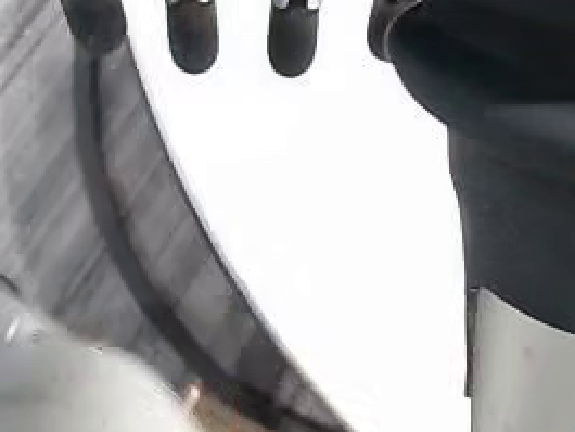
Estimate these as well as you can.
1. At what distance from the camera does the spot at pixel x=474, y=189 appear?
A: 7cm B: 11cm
A: 7cm
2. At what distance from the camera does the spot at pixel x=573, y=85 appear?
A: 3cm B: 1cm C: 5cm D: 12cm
C: 5cm
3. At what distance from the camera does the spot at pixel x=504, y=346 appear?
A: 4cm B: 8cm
B: 8cm
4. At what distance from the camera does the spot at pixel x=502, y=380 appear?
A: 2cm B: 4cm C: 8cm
C: 8cm
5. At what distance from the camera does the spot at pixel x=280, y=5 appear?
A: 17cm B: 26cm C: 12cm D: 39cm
A: 17cm
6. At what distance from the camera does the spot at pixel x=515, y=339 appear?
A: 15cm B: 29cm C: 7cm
C: 7cm
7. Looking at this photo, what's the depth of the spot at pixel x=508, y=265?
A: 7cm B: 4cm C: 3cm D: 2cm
A: 7cm
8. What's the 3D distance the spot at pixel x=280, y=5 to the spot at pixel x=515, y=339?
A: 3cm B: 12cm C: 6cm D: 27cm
B: 12cm
